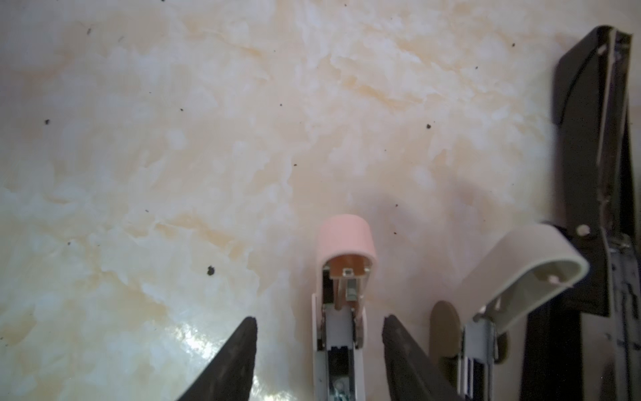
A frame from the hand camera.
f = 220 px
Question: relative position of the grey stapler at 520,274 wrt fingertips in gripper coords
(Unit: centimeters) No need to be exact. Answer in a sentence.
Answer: From the current fingertip position, the grey stapler at 520,274 is reached by moving 8 centimetres to the right, 3 centimetres up and 0 centimetres forward.

